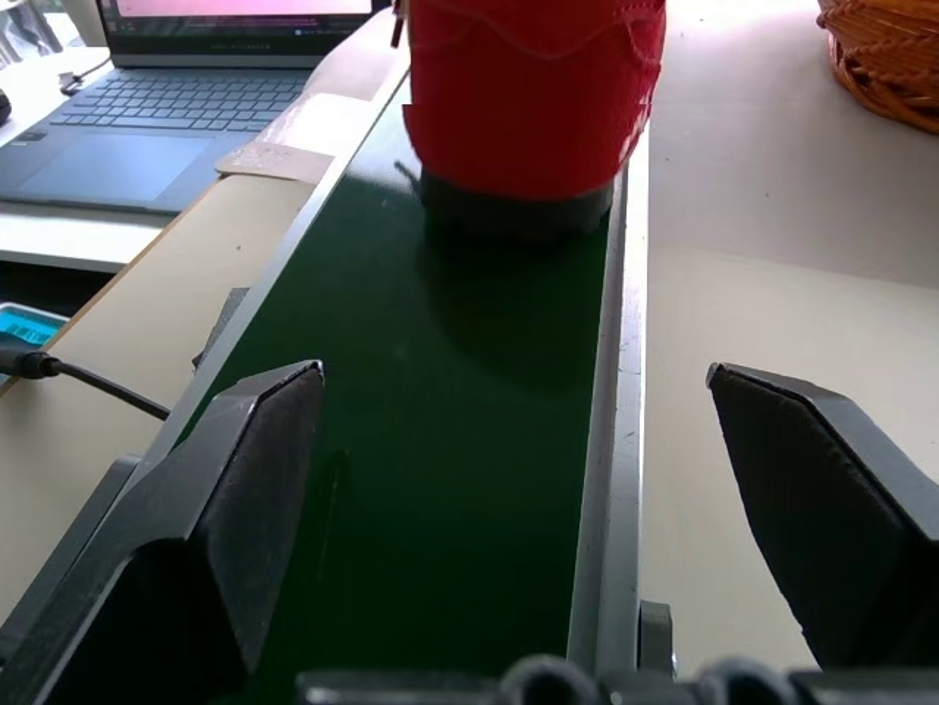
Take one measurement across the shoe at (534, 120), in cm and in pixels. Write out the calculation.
Physical size ≈ 6.9 cm
Endpoints: (405, 120), (646, 120)
Apparent size = 646 - 405 = 241 px
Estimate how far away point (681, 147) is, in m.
0.31
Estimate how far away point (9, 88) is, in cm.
62.7
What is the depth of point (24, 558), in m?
0.17
